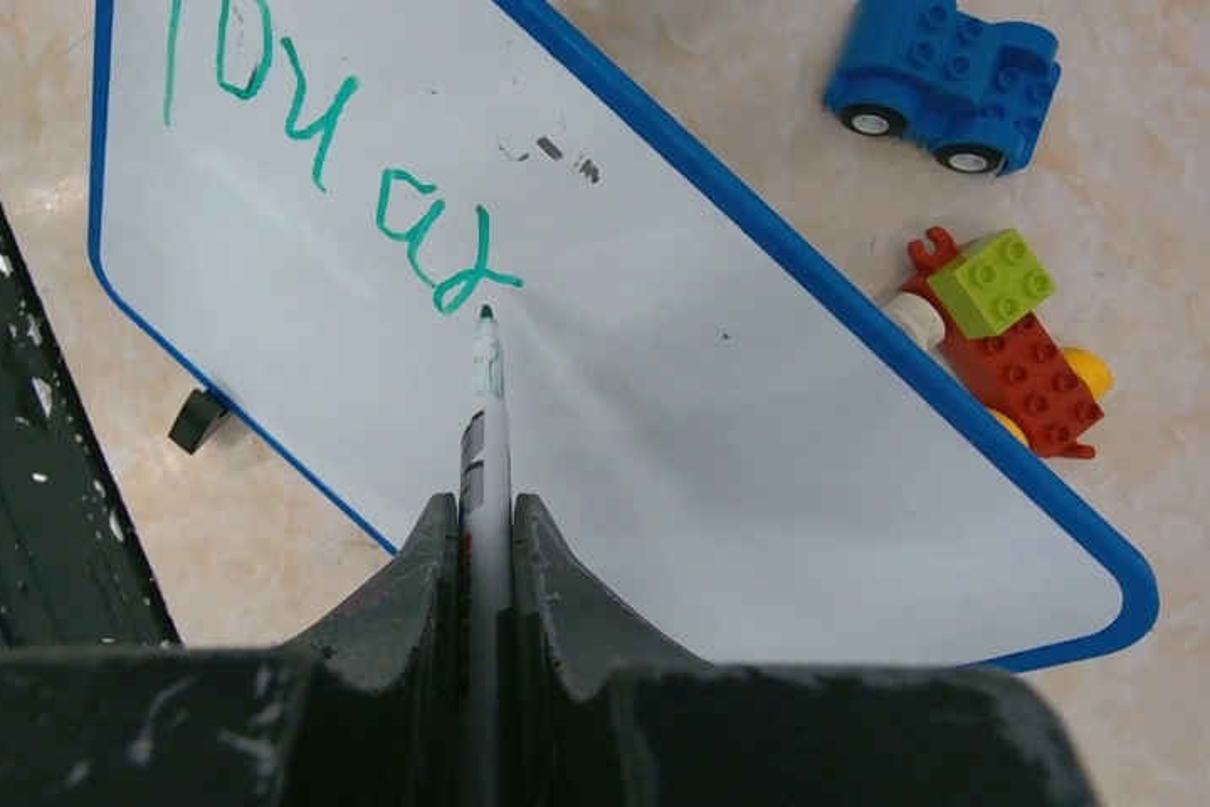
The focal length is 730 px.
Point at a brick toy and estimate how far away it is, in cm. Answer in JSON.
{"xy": [1000, 320], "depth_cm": 28.7}
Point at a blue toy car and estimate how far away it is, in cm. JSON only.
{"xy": [943, 78], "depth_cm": 29.7}
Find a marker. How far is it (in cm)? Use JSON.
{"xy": [484, 431], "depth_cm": 14.5}
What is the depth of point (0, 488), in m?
0.319
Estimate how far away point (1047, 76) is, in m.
0.315
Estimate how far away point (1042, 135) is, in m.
0.336
